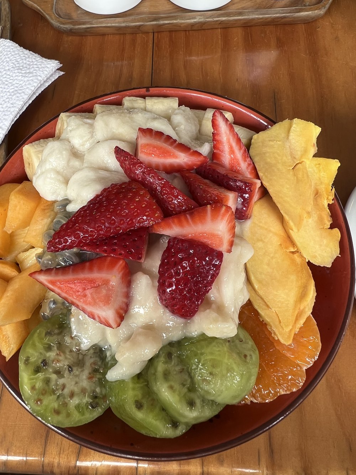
the green kiwi slice at 62,376 depth from viewpoint ... 25.2 cm
the surface at 340,220 depth ... 29.2 cm
est. distance the white cream topping at 98,172 to the sliced strawberry at 108,216 ... 4.6 cm
camera range to the white cream topping at 98,172 ... 28.4 cm
the yellow mango wedge at 277,273 camera distance ... 27.8 cm
depth of the surface at 277,252 ... 28.2 cm
direct distance the green kiwi slice at 62,376–the yellow mango wedge at 277,273 ... 13.1 cm
more distant: the sliced strawberry at 108,216 or the banana slice at 33,155 ... the banana slice
